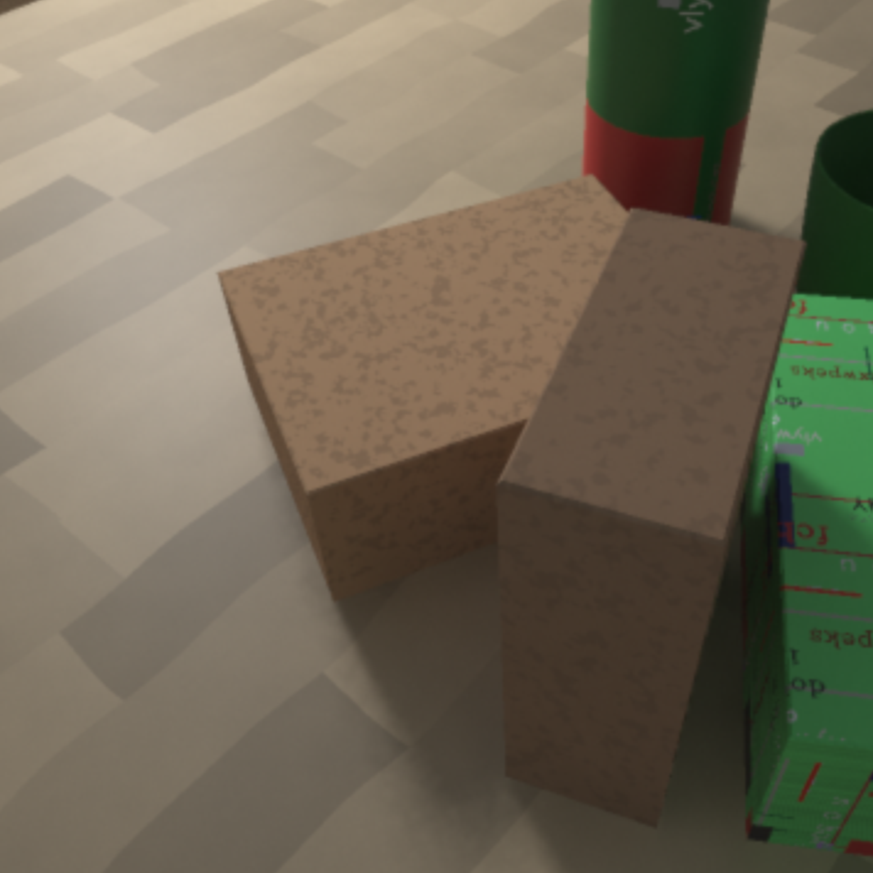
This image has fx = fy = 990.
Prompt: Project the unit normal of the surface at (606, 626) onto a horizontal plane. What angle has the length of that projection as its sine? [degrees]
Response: 90 deg

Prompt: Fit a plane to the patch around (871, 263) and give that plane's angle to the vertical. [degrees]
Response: 4 deg

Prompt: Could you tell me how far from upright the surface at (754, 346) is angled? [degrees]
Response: 90 deg

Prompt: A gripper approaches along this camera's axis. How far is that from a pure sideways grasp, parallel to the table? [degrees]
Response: 47 deg

